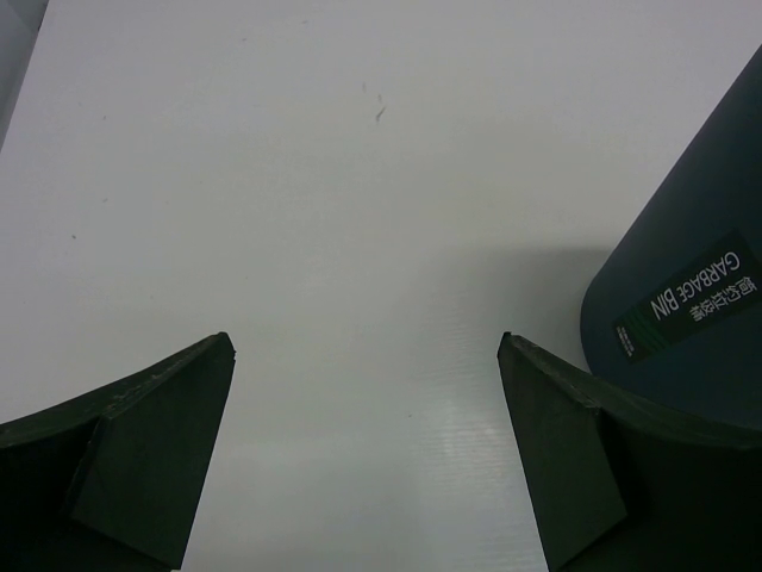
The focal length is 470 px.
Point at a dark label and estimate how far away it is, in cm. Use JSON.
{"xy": [720, 283], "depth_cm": 17.9}
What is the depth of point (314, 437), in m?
0.310
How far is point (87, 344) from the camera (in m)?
0.342
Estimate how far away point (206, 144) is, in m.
0.420
